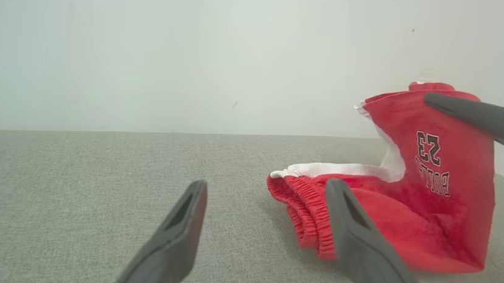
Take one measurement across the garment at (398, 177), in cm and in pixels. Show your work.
Actual size ≈ 18.8 cm
Opposite edges: (268, 177), (492, 177)
Size in the image = 492 − 268 = 224 px
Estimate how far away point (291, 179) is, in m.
0.26
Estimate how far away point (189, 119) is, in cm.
60.5
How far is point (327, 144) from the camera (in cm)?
50.6
